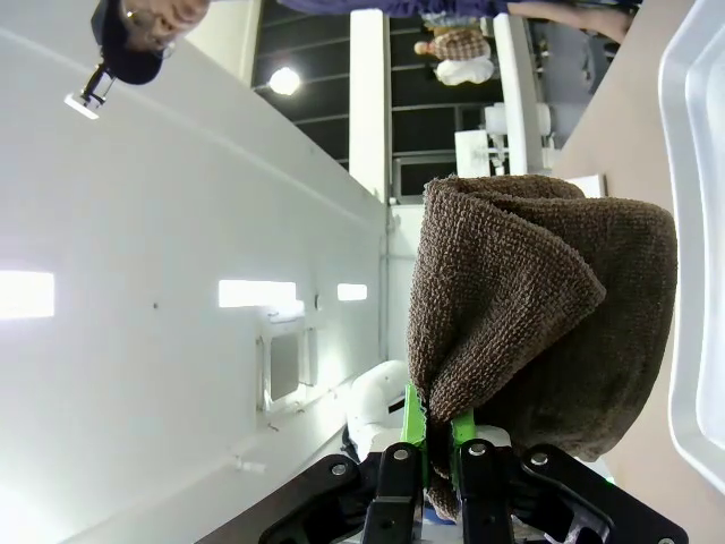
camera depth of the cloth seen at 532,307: 0.108 m
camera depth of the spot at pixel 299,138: 3.580 m
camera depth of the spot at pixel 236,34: 4.645 m
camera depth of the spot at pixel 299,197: 3.569 m
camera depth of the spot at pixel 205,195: 2.344 m
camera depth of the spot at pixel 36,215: 1.282 m
